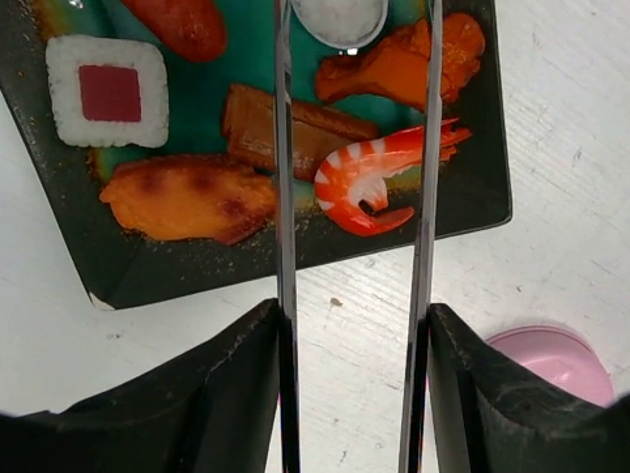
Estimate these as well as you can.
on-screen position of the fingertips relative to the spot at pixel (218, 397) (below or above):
above
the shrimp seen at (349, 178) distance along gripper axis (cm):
8.7
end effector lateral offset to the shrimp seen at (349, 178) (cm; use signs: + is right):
-0.6
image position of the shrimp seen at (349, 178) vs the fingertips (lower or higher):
higher
